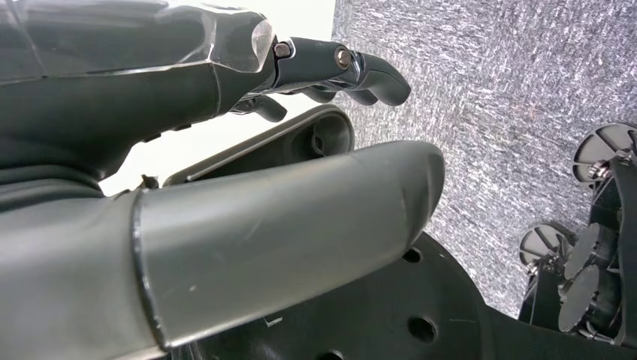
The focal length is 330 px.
What is the depth value of the point at x=454, y=109? A rough figure will do. Write numbers in words.
twenty-three inches
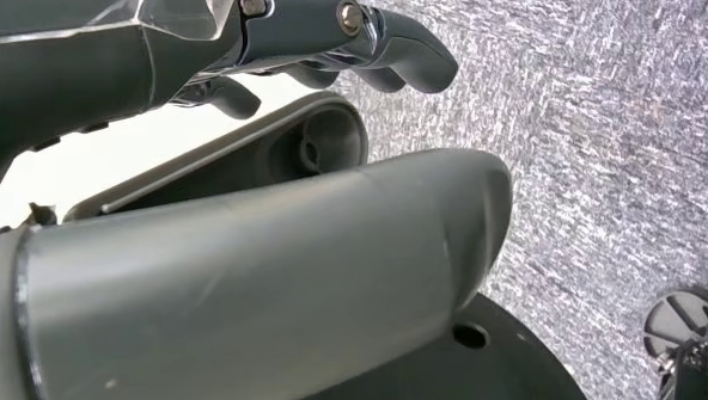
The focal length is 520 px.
What is the depth value of the point at x=703, y=191? A rough figure will do. Write numbers in words.
eighteen inches
